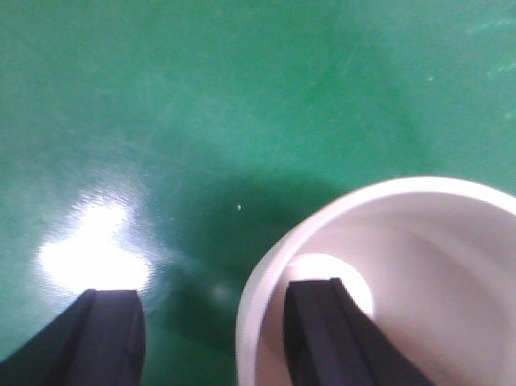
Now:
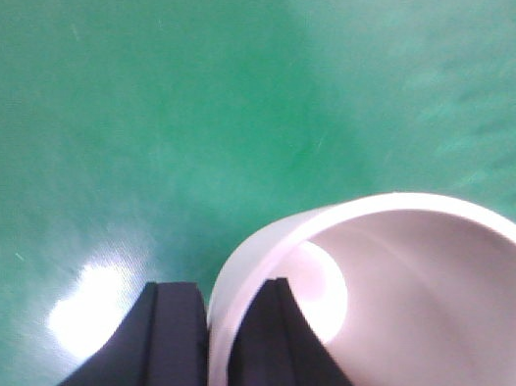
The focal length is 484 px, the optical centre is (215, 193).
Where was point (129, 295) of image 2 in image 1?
[115, 252]
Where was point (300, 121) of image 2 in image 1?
[322, 38]
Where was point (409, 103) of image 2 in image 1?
[455, 14]
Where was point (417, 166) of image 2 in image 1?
[465, 91]
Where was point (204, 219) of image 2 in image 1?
[206, 160]
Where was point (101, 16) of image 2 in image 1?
out of view
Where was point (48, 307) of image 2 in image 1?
[18, 265]
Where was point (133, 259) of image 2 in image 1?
[121, 207]
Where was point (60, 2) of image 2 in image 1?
out of view
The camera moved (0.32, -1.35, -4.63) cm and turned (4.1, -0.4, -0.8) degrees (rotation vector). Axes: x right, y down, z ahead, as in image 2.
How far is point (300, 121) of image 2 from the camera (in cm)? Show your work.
In image 1: (322, 38)
Lens distortion: small
Without the rotation = (322, 38) rotated by (-4.1, 0.4, 0.8) degrees = (325, 77)
Shift in y = 77 - 121 = -44 px
Pixels from centre = 77 - 193 = -116 px
Depth = (focal length × move down - pixels from centre × move ahead) / shift = (484 × (-1.35) - (-116) × (-4.63)) / (-44) = (-653.4 - 537.08) / (-44) = -1190.48 / (-44) = 27.1 cm
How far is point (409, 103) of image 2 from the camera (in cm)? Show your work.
In image 1: (455, 14)
Lens distortion: small
Without the rotation = (455, 14) rotated by (-4.1, 0.4, 0.8) degrees = (456, 55)
Shift in y = 55 - 103 = -48 px
Pixels from centre = 55 - 193 = -138 px
Depth = (focal length × move down - pixels from centre × move ahead) / shift = (484 × (-1.35) - (-138) × (-4.63)) / (-48) = (-653.4 - 638.94) / (-48) = -1292.34 / (-48) = 26.9 cm
